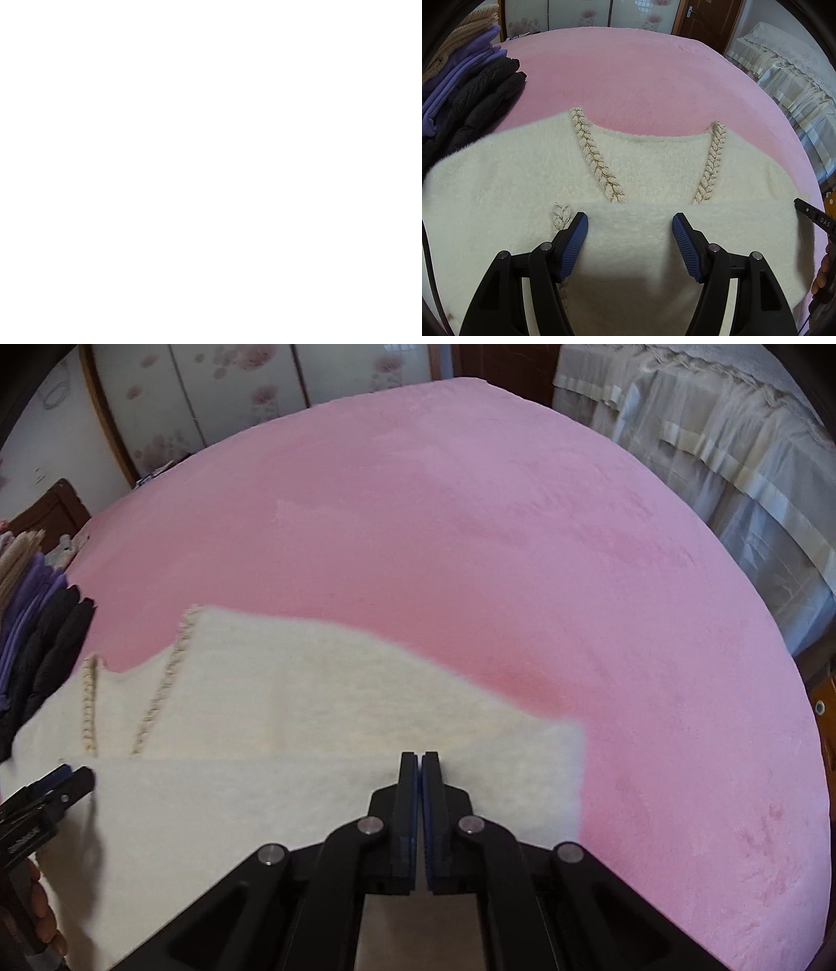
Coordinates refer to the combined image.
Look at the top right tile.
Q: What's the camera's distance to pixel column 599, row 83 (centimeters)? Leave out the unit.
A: 23.5
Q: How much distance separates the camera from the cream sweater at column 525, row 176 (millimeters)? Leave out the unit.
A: 126
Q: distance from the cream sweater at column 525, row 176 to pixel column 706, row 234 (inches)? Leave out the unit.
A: 6.7
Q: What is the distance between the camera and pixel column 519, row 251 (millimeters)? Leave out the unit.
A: 94
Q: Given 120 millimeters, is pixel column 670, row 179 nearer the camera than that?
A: no
